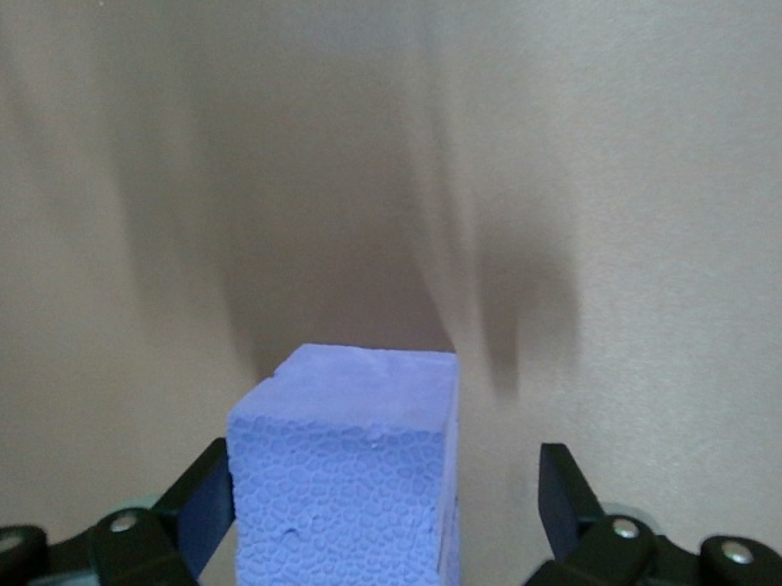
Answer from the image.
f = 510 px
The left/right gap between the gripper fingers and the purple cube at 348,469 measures 0.3 in left.
